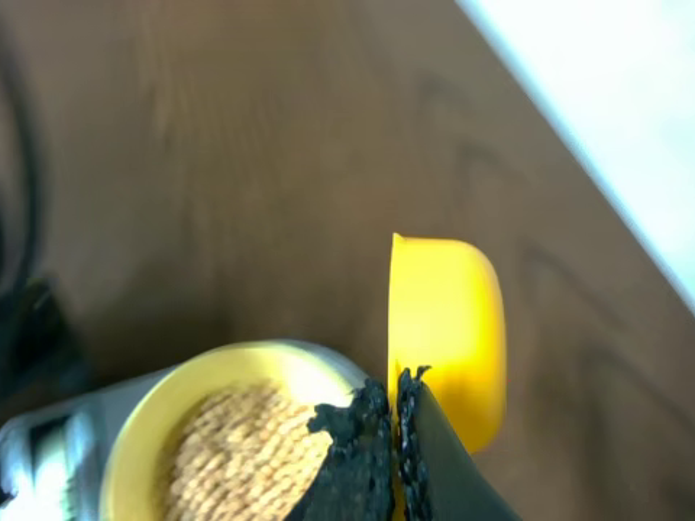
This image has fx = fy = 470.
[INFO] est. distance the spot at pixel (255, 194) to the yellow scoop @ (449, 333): 0.301 metres
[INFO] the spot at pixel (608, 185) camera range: 0.399 metres
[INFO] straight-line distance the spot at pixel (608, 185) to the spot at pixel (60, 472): 0.453 metres
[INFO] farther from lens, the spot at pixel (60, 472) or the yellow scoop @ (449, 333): the spot at pixel (60, 472)
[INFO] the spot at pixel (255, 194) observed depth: 0.386 metres
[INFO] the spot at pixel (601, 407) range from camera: 0.319 metres
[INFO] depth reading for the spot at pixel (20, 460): 0.281 metres
